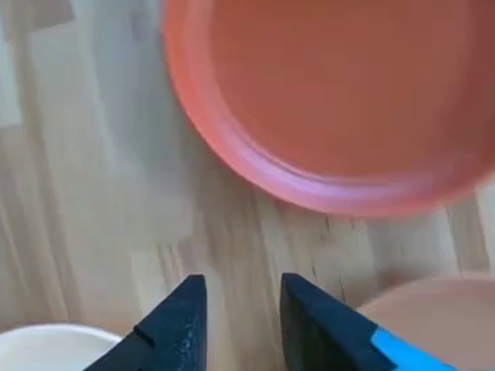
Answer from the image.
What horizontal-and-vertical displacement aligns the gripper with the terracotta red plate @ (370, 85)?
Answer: right: 8.0 cm, then up: 4.1 cm
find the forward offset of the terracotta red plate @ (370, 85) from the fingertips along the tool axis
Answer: 15.2 cm
